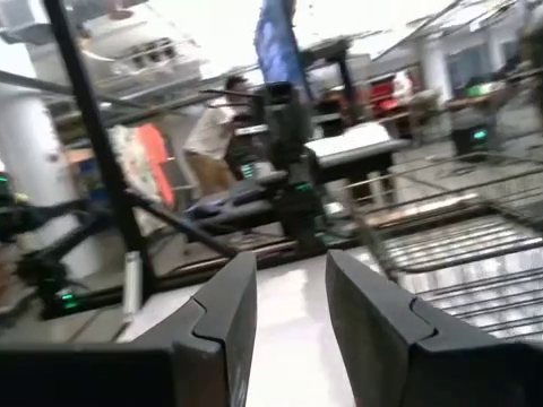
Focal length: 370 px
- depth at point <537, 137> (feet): 14.1
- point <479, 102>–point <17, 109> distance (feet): 17.3
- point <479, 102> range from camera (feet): 15.0
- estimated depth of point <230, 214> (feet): 3.6
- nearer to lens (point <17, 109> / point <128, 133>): point <17, 109>
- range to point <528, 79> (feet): 13.4
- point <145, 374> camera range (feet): 0.1
